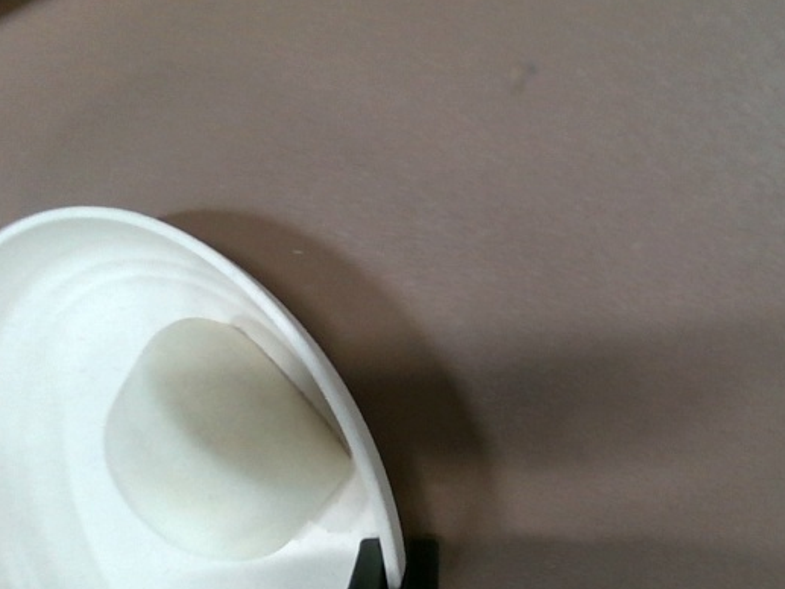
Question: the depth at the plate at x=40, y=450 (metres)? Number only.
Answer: 0.217

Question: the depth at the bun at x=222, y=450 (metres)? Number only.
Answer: 0.161

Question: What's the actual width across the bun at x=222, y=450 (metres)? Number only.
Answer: 0.070

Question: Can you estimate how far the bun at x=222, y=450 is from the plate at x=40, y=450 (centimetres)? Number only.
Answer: 10.6

